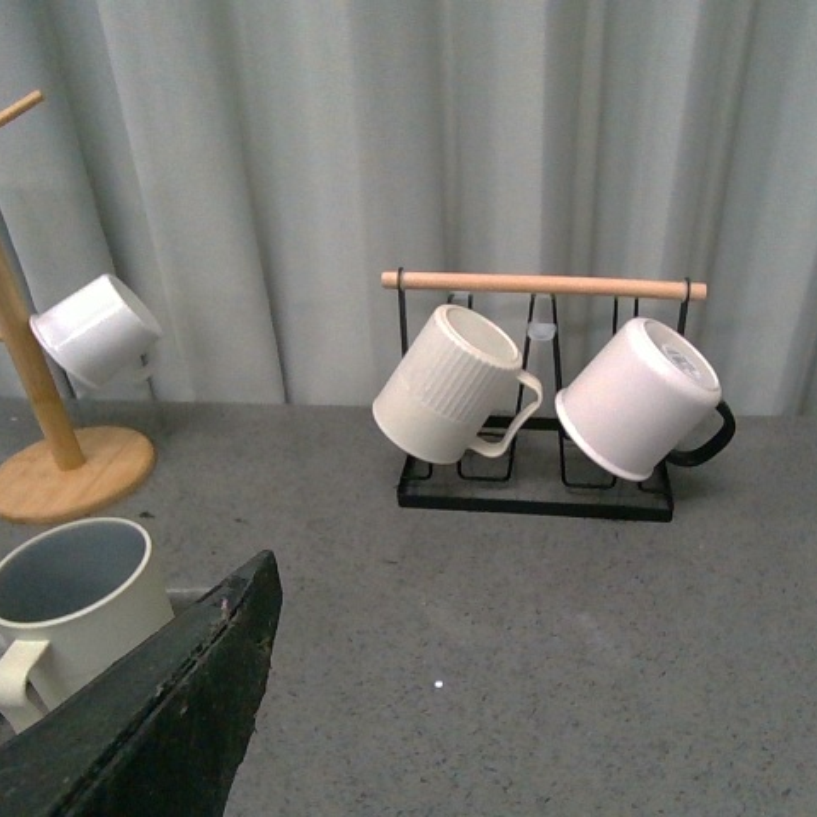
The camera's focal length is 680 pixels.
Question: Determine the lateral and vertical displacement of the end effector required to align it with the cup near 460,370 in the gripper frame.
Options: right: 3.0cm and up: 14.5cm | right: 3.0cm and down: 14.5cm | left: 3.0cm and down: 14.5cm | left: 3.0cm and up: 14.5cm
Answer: left: 3.0cm and down: 14.5cm

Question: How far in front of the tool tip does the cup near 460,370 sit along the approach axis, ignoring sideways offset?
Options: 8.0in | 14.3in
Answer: 14.3in

